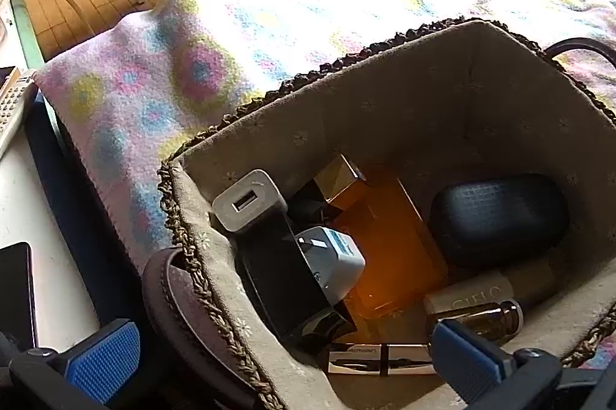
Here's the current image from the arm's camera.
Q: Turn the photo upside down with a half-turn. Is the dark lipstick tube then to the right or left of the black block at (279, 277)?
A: left
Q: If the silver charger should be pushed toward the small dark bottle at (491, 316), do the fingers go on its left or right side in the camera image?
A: left
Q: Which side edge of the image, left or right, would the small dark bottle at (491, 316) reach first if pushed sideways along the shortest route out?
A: right
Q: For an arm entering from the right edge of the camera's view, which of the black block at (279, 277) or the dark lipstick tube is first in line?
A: the dark lipstick tube
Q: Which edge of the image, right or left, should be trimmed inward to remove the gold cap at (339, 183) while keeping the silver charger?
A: right
